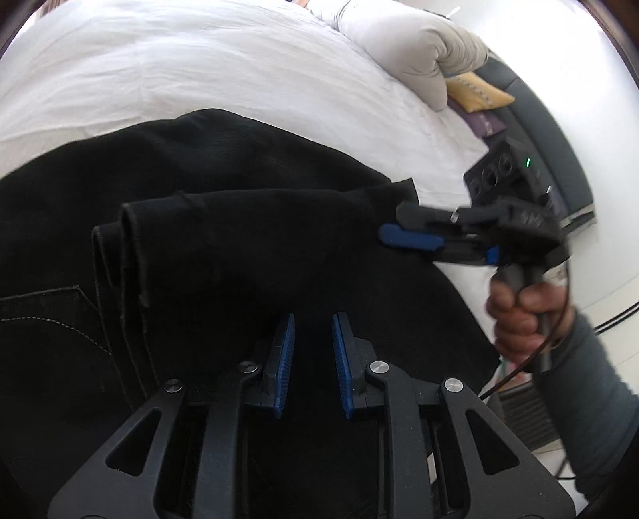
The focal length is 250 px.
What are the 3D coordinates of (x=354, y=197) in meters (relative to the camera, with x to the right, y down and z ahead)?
(0.026, -0.041, 0.164)

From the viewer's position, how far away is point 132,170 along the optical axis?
0.096 metres

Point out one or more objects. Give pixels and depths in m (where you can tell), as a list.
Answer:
- white bed [191,64]: 0.148 m
- dark sofa [551,132]
- yellow cushion [475,94]: 1.055 m

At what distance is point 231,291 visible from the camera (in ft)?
0.342

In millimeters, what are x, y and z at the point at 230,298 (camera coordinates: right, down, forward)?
(-38, 18, 105)

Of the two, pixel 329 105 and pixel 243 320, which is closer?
pixel 243 320

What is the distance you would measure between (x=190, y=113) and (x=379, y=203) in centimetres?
15.3

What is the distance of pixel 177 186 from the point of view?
109mm

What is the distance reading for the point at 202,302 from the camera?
3.93 inches

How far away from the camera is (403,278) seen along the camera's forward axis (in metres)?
0.178

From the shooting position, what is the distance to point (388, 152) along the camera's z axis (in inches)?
10.73

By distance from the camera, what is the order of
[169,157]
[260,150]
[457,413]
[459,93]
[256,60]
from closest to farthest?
[457,413], [169,157], [260,150], [256,60], [459,93]

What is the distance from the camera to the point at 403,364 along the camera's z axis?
0.152m

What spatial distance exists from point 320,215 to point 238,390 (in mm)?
103

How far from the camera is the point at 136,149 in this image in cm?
9.9

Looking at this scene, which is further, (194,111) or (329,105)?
(329,105)

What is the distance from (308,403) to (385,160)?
0.823ft

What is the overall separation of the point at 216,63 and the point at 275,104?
8.2 centimetres
